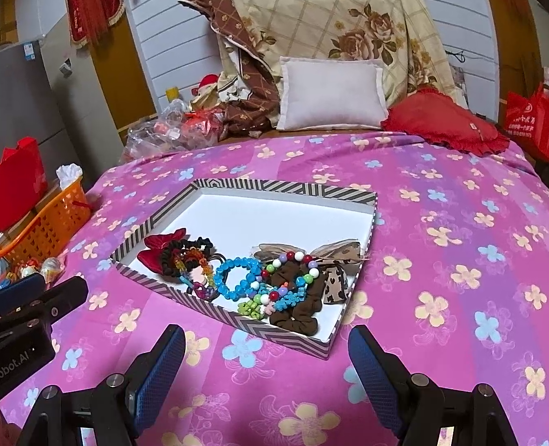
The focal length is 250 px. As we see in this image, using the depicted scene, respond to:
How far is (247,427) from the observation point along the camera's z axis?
15.0 cm

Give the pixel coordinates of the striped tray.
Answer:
(350, 295)

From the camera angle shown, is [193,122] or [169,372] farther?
[193,122]

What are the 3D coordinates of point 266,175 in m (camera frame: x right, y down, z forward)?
(-0.014, -0.091, 0.480)

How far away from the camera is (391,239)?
0.982 feet

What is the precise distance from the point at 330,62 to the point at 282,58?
0.669ft

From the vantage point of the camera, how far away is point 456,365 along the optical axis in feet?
0.51

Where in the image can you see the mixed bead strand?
(289, 267)

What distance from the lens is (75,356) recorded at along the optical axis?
8.59 inches

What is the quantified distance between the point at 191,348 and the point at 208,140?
2.437 ft

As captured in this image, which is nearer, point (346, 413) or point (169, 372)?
point (169, 372)

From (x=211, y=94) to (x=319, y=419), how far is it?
1144 mm

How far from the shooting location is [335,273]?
237 millimetres

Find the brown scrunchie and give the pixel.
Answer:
(297,314)

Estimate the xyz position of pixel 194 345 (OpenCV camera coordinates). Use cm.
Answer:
(-8.1, 12.1, 22.2)

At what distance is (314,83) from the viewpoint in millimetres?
867

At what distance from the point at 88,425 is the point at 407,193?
0.46 m

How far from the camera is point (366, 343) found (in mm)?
93

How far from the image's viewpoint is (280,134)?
35.09 inches

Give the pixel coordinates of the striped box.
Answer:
(371, 234)

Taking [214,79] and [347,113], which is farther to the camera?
[214,79]
